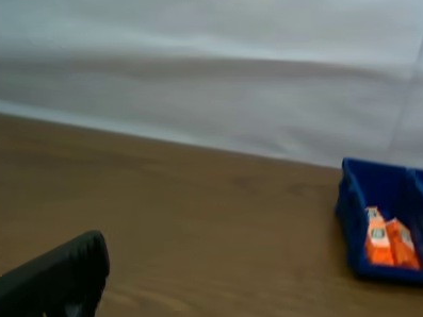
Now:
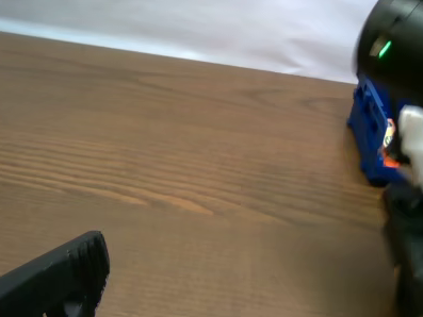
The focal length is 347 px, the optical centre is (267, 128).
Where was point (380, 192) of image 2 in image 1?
[365, 287]
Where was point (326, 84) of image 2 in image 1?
[315, 169]
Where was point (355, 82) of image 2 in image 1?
[340, 168]
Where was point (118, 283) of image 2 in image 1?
out of view
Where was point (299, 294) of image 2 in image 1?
out of view
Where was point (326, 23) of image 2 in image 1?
[314, 114]
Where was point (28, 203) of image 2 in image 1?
hidden
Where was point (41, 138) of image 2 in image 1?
[37, 230]
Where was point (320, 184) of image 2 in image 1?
[307, 279]
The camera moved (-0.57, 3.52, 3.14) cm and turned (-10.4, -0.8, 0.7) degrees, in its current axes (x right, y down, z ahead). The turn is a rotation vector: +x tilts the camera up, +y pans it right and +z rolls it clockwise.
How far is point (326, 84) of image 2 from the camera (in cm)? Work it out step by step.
In image 1: (315, 169)
Lens distortion: small
Without the rotation = (315, 169) rotated by (10.4, 0.8, -0.7) degrees = (320, 105)
Parallax in y = 105 - 84 = 21 px
Pixels from centre = 105 - 128 = -23 px
Depth = (focal length · move down - pixels from centre · move ahead) / parallax = (347 · 3.52 - (-23) · 3.14) / 21 = (1221.44 - (-72.22)) / 21 = 1293.66 / 21 = 61.6 cm
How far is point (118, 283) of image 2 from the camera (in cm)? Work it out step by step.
In image 1: out of view, so can't triangulate
Estimated depth ≈ 25.3 cm
